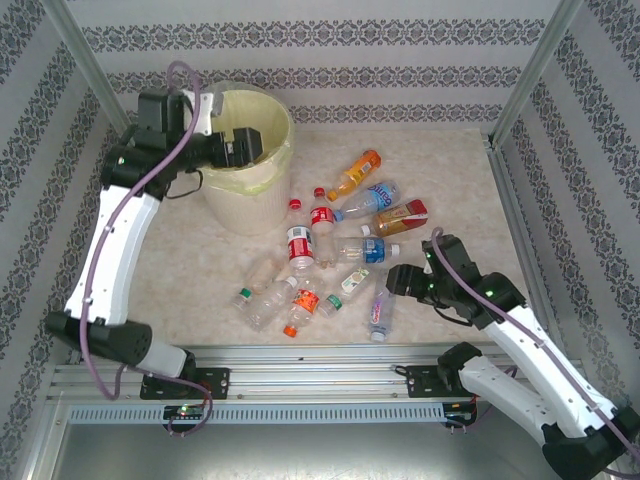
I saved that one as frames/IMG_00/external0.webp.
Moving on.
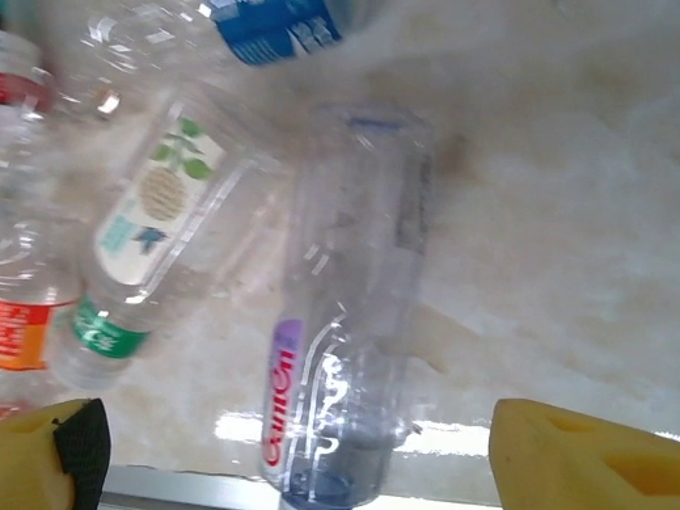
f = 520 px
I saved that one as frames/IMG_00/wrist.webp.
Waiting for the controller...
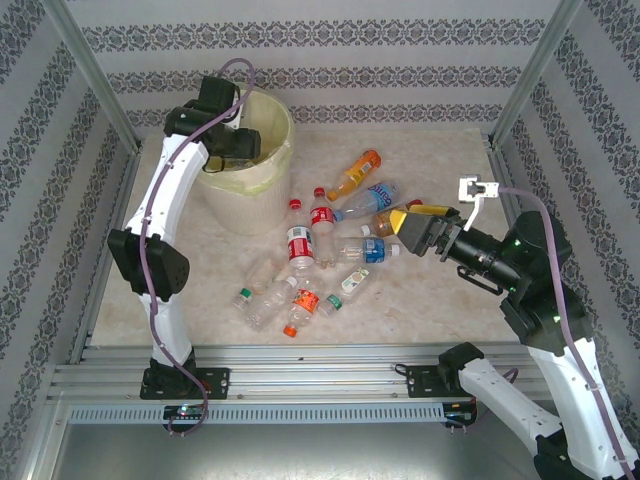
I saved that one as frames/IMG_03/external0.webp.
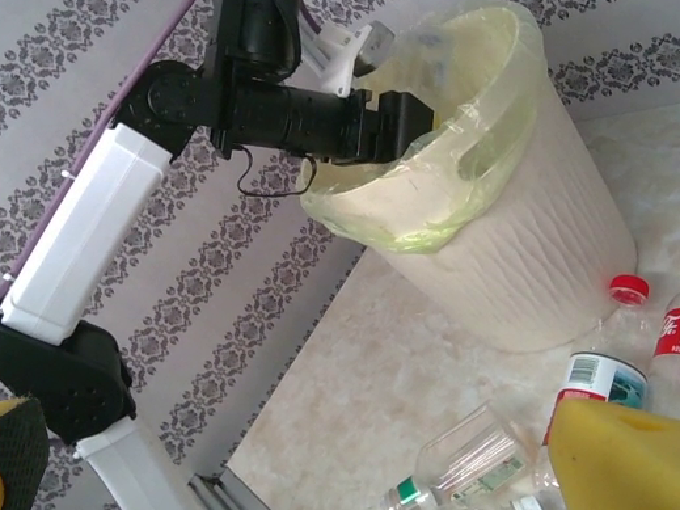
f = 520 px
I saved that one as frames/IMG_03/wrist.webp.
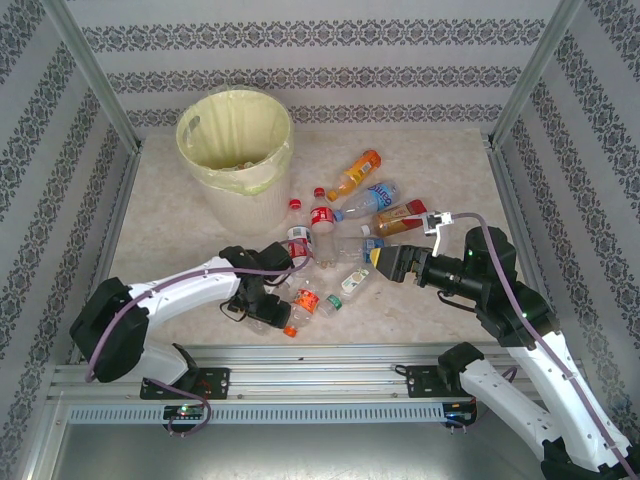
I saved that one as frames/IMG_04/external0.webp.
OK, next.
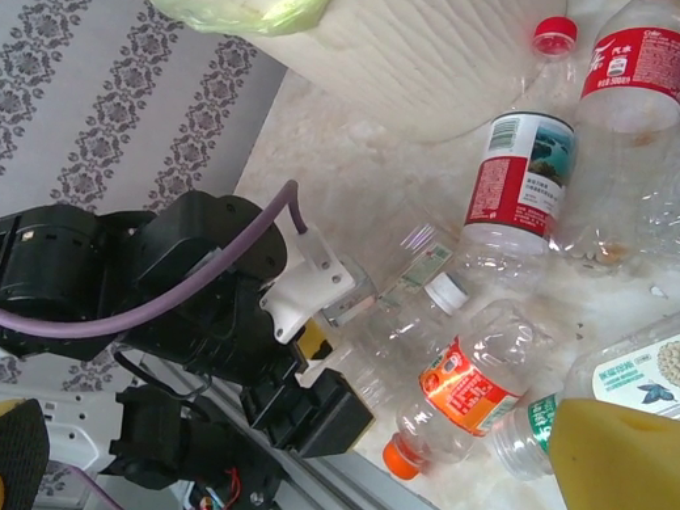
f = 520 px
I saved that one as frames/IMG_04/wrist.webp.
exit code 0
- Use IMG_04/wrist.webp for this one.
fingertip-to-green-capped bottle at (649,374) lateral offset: right: 18 cm
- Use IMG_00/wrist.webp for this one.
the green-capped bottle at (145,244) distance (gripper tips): 14 cm
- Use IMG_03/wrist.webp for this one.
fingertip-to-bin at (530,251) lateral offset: right: 22 cm
